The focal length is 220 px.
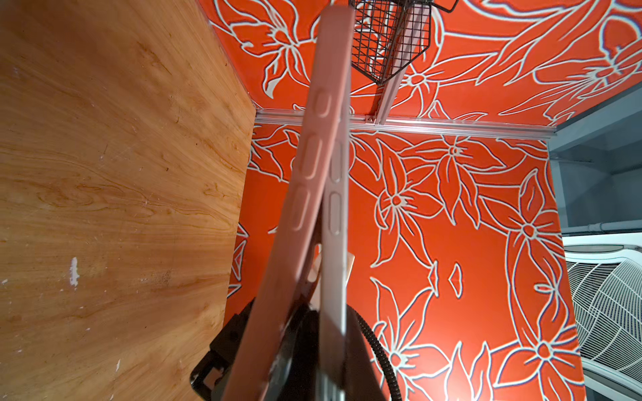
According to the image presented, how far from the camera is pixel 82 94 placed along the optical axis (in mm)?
229

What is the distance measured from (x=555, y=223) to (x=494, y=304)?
29.8 cm

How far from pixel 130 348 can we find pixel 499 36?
30.71 inches

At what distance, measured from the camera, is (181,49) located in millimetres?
359

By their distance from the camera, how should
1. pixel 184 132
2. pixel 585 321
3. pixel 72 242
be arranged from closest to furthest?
pixel 72 242
pixel 184 132
pixel 585 321

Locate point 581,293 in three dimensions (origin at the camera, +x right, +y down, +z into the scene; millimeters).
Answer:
(1806, 671, 1593)

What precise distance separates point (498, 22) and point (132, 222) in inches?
26.26

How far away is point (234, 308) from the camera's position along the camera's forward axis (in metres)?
0.645

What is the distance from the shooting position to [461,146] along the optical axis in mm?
726

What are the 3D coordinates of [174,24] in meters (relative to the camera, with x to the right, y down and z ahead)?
(-0.232, -0.240, 0.342)

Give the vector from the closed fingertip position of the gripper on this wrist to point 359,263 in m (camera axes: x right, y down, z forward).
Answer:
(0.099, 0.143, 0.565)

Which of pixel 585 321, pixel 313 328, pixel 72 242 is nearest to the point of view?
pixel 313 328

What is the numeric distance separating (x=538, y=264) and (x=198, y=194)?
35.26 inches

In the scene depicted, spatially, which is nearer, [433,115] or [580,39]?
[580,39]

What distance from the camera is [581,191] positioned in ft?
7.192

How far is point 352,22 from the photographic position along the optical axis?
67 millimetres

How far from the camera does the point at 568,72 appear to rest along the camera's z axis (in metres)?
0.500

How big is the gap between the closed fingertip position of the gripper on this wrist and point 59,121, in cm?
29.9

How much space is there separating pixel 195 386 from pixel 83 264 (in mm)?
198

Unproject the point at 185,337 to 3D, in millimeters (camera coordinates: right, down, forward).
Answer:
(-262, 251, 417)

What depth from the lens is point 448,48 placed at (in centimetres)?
47.3

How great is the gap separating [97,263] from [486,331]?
82.4cm

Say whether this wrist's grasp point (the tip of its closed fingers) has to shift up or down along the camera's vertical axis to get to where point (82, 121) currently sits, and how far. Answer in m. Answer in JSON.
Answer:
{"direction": "up", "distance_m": 0.119}

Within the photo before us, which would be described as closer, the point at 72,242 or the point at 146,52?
the point at 72,242

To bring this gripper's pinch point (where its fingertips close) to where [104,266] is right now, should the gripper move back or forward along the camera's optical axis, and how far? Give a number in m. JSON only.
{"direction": "forward", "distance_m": 0.167}

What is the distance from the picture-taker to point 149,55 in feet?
0.996

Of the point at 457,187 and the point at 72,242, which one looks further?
the point at 457,187
